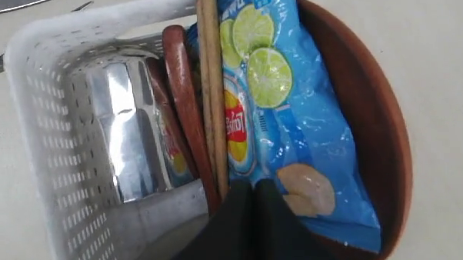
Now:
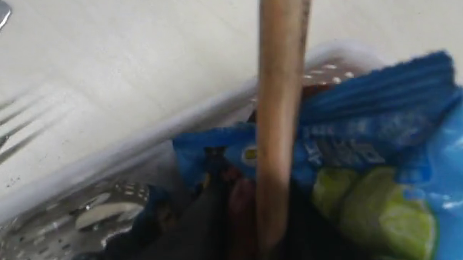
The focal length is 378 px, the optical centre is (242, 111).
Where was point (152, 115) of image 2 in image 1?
hidden
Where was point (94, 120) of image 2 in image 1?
[143, 30]
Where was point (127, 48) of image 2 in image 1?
out of view
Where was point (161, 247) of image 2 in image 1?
on the gripper
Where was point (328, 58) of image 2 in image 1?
hidden
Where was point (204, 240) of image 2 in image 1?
on the gripper
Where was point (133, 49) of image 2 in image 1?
out of view
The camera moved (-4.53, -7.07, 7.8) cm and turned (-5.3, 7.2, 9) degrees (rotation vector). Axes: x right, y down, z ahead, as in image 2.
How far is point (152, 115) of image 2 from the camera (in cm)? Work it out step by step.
Match in image 1: hidden, so can't triangulate
Depth by eye ≈ 18.0 cm
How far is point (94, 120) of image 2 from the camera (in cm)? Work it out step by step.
Match in image 1: (143, 30)
Lens distortion: small
Corrected for the turn = (143, 30) rotated by (5.3, -7.2, -9) degrees = (72, 10)
Parallax in y = 10 − 120 = -110 px
Pixels from centre = 10 − 111 = -101 px
Depth = (focal length × move down − pixels from centre × move ahead) / parallax = (378 × (-7.07) − (-101) × 7.8) / (-110) = (-2672.46 − (-787.8)) / (-110) = -1884.66 / (-110) = 17.1 cm
